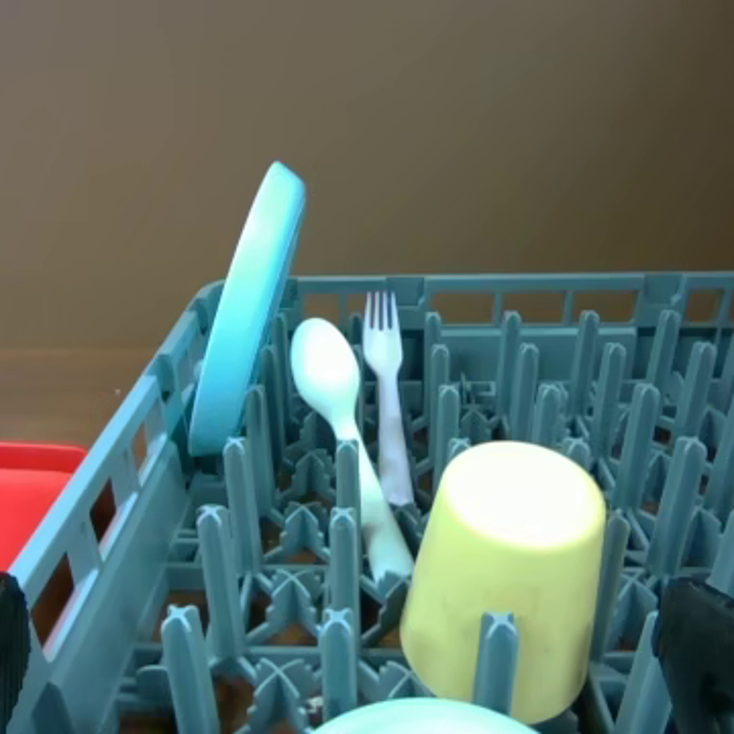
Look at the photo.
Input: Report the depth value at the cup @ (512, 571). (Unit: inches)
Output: The camera is 8.5 inches from the cup @ (512, 571).
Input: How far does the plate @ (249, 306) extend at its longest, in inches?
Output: 6.2 inches or so.
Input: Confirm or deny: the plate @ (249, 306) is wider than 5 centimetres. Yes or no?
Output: no
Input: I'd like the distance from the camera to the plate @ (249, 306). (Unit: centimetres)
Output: Close to 32.4 centimetres.
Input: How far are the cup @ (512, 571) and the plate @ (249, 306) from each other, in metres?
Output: Approximately 0.177 metres.
